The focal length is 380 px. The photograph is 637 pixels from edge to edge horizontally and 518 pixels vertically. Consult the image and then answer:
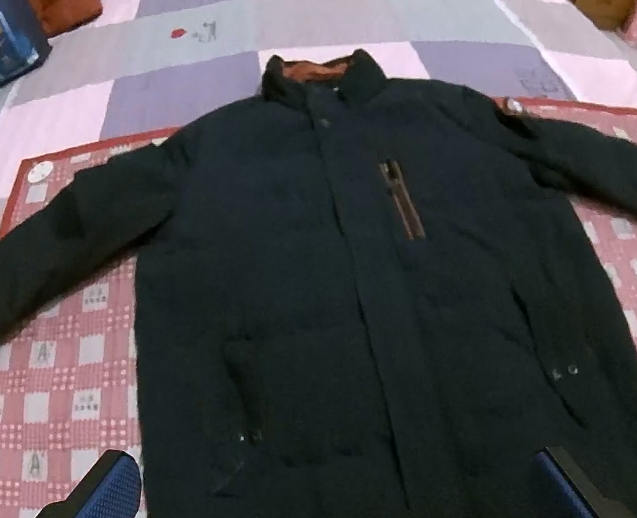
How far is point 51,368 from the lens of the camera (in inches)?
14.33

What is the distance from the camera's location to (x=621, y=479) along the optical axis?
0.28 meters

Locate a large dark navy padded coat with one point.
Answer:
[334, 298]

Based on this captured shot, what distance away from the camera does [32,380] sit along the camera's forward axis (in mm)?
354

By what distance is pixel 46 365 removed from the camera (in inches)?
14.38

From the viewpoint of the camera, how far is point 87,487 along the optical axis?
2.72 inches

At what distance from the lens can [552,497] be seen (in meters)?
0.07

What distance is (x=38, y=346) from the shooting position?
377mm

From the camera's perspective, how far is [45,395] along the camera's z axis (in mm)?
346
